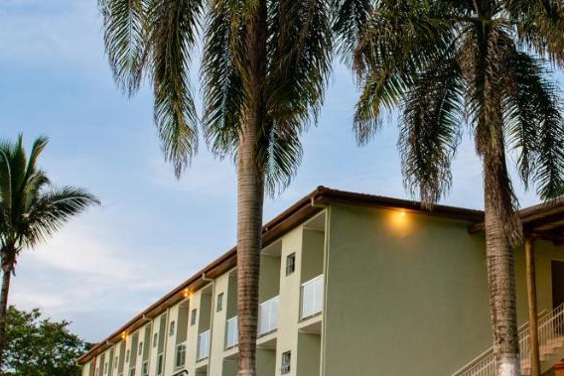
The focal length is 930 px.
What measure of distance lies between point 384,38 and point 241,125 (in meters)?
3.80

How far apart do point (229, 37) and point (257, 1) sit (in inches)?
71.8

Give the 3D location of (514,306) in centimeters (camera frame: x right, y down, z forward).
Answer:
(394, 200, 1552)

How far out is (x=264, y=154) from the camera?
18.6 metres

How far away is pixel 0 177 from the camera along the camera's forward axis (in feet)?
102

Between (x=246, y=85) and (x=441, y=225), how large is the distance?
674 cm

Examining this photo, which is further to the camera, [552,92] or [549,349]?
[549,349]

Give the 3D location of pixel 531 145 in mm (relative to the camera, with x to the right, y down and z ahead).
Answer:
(4521, -773, 16500)

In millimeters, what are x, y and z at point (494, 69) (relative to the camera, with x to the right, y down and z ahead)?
(3673, -2040, 15726)

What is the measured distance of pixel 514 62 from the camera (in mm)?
16456

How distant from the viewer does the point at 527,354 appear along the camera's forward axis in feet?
69.3

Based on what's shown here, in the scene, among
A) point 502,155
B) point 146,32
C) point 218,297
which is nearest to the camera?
point 502,155

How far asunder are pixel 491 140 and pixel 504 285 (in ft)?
7.99

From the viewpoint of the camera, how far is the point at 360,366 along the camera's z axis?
2094 centimetres

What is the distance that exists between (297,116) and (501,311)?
555 centimetres

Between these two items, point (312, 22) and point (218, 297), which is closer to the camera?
point (312, 22)

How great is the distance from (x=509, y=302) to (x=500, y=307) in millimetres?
174

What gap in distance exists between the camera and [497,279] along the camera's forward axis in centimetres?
1541

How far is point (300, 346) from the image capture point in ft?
75.5

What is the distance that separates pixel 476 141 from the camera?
51.2ft

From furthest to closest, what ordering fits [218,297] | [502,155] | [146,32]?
[218,297] → [146,32] → [502,155]

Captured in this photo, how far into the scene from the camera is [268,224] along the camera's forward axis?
79.9 feet

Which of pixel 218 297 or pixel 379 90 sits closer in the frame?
pixel 379 90
